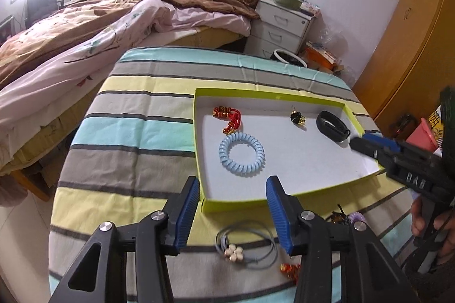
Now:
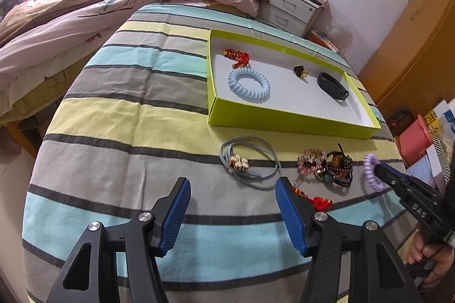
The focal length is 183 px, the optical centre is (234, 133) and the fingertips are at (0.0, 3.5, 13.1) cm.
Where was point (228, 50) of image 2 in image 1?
[217, 108]
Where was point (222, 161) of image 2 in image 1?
[217, 250]
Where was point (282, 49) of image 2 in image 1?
[276, 96]
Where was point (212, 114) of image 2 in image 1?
[204, 207]
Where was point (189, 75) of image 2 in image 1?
[176, 152]
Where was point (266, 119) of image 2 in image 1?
[261, 200]
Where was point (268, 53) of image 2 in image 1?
[261, 103]
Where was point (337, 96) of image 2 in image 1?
[338, 139]
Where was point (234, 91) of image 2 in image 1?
[226, 166]
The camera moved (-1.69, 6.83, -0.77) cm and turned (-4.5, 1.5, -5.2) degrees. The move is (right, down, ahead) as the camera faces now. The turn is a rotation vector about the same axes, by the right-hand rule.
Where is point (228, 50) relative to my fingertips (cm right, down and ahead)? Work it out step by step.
Match in image 1: (217, 108)
Lens distortion: too large to triangulate
Depth by eye ≈ 24.9 cm
Right of the camera ≈ -0.9 cm
Down from the camera ≈ -12.3 cm
From the fingertips = (right, down, depth) - fingertips = (-0.9, -12.3, 24.9) - (0.0, 3.5, 13.1) = (-0.9, -15.8, 11.8) cm
Between the fingers? no
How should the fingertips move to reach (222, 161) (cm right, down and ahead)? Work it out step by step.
Match in image 1: (217, 250)
Lens distortion: too large to triangulate
Depth by eye ≈ 15.2 cm
Right of the camera = (x - centre x) * depth / focal length = (222 - 234) * 15.2 / 183 = -1.0 cm
Down from the camera = (y - centre y) * depth / focal length = (161 - 133) * 15.2 / 183 = 2.3 cm
From the fingertips = (right, down, depth) - fingertips = (-1.0, 2.3, 15.2) - (0.0, 3.5, 13.1) = (-1.0, -1.2, 2.1) cm
Between the fingers? no
